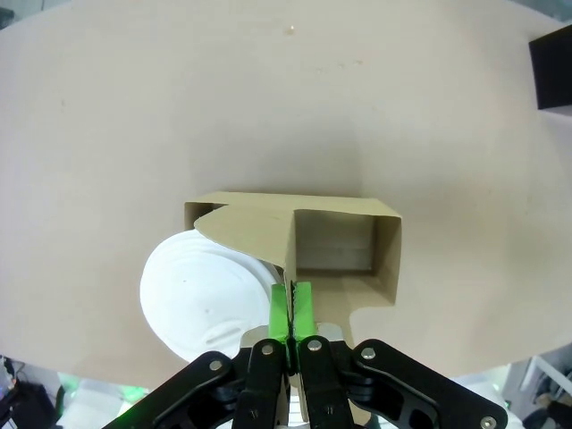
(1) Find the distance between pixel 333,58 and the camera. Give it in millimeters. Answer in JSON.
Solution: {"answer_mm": 355}
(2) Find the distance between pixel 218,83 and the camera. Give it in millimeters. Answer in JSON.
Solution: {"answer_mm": 357}
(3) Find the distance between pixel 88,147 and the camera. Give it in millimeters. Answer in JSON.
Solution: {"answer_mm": 364}
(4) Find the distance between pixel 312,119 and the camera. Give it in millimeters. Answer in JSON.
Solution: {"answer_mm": 367}
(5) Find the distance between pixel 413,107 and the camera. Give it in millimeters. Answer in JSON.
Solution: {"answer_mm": 365}
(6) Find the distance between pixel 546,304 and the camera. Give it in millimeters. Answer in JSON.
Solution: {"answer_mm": 416}
